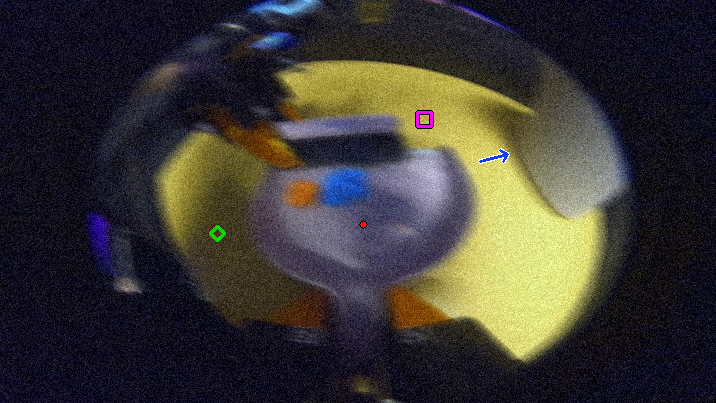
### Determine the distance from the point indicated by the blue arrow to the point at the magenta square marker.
around 157 mm

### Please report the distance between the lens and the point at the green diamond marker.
around 233 mm

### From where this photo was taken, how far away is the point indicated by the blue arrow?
around 202 mm

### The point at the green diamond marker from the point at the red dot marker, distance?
around 258 mm

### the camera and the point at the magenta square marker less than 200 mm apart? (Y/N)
N

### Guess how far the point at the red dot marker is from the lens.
around 168 mm

